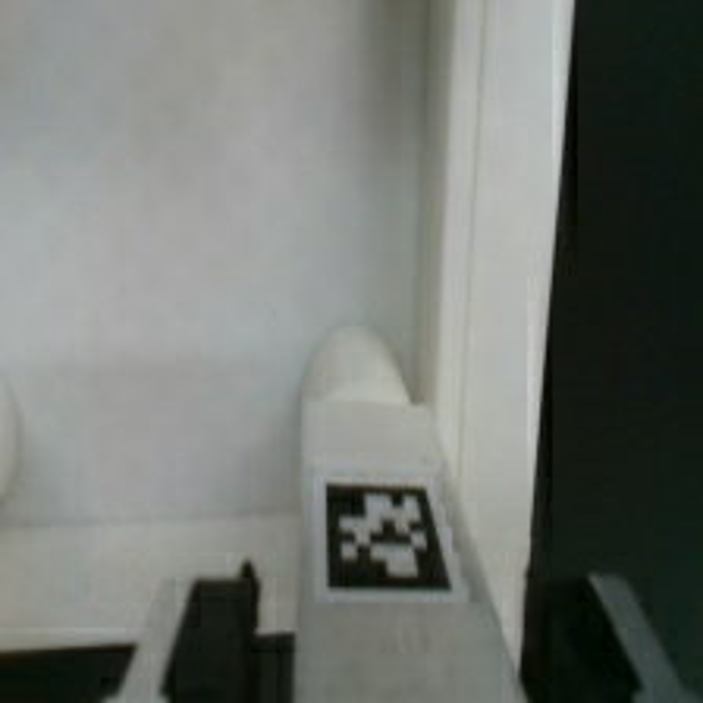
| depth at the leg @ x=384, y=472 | 10.0cm |
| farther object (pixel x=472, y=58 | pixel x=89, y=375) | pixel x=89, y=375 |
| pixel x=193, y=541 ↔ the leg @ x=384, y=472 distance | 7.7cm |
